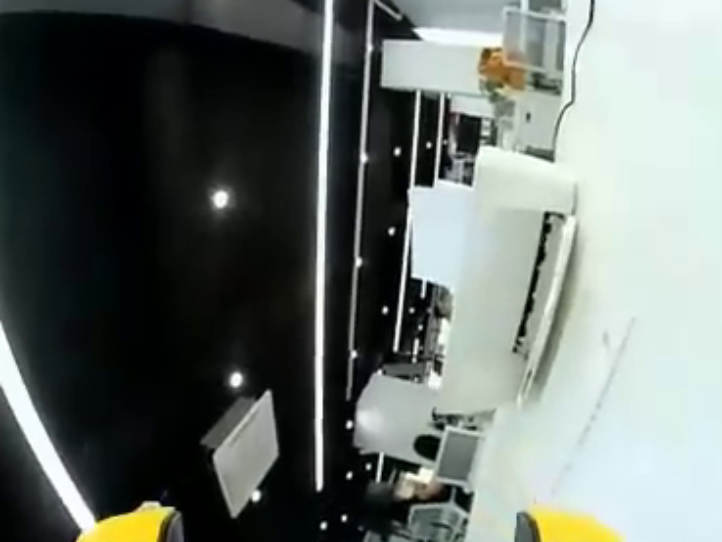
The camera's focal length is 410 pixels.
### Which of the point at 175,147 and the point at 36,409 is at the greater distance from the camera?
point at 175,147

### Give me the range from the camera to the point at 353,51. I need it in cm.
459

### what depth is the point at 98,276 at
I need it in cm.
202

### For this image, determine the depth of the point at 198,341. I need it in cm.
289

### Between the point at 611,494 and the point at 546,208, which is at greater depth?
point at 546,208

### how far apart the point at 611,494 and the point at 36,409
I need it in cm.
204

